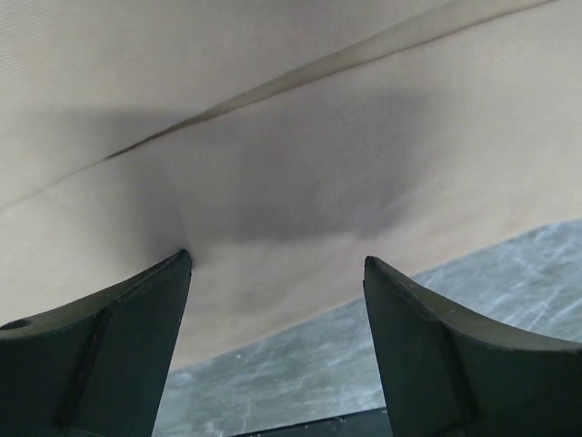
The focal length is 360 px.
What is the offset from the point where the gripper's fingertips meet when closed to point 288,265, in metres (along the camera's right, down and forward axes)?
(0.005, 0.004, 0.023)

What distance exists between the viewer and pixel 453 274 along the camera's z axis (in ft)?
0.682

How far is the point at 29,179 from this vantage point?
11.8 centimetres

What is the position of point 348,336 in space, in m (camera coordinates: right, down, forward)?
(0.038, 0.074, 0.226)

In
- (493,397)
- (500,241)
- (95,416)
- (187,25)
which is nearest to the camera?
(493,397)

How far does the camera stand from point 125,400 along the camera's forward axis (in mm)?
93

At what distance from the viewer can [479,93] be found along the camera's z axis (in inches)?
5.29

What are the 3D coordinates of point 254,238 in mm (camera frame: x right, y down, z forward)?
(-16, 8, 157)

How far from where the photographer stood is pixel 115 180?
125mm

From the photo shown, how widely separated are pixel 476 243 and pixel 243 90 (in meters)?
0.150

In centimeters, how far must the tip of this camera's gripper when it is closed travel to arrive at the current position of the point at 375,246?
5.6

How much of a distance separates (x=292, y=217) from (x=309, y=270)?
0.121 feet

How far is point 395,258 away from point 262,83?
0.115m

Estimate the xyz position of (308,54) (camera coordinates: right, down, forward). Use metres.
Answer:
(0.006, -0.053, 0.113)

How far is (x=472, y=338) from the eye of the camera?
0.066m

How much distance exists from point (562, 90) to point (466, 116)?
4.0 cm

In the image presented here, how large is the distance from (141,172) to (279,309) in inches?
4.12

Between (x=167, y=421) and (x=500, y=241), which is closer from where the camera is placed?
(x=500, y=241)

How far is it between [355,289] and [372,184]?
0.228 feet

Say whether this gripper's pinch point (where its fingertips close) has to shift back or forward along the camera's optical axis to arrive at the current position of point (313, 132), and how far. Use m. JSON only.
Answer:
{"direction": "back", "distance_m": 0.019}

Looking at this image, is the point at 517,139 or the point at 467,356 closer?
the point at 467,356

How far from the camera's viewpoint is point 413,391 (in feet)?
0.296

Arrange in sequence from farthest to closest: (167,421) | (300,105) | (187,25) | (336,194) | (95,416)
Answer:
(167,421) > (336,194) > (300,105) > (187,25) > (95,416)

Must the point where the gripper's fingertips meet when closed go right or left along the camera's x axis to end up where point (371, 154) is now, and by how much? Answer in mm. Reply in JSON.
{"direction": "right", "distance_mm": 39}

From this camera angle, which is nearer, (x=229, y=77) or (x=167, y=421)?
(x=229, y=77)

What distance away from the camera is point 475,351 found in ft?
0.198

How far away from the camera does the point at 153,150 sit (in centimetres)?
12.2
